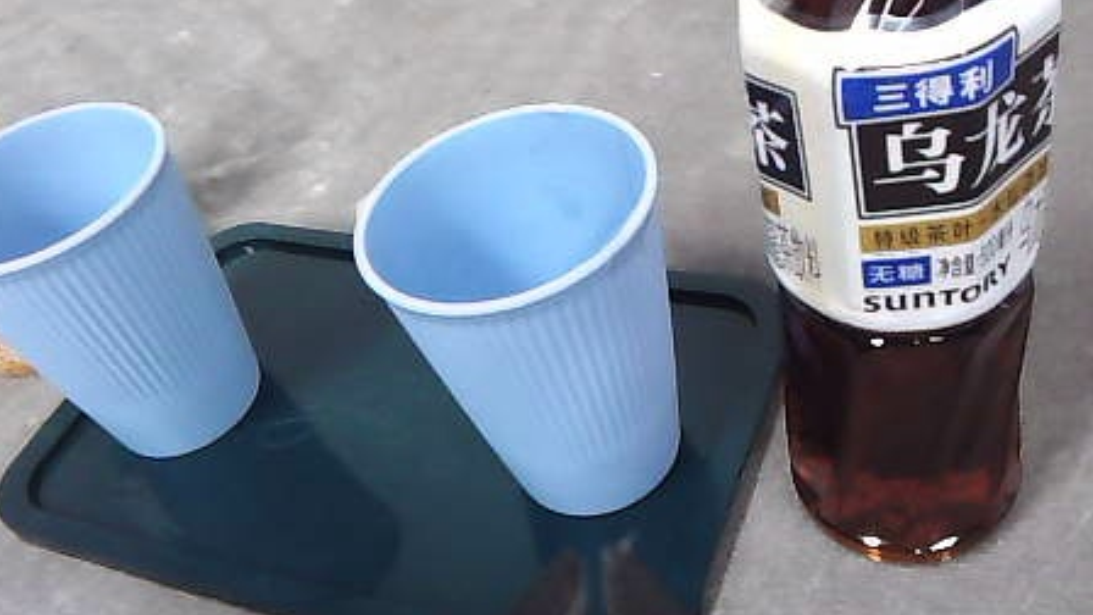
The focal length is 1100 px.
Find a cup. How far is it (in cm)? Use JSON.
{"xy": [511, 247], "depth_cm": 33.5}
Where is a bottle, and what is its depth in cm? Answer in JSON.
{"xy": [896, 23], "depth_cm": 19.7}
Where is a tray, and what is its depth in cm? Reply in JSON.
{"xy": [354, 511], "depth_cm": 36.4}
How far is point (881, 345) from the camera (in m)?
0.250
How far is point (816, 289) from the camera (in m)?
0.248
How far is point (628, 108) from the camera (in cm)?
48.9
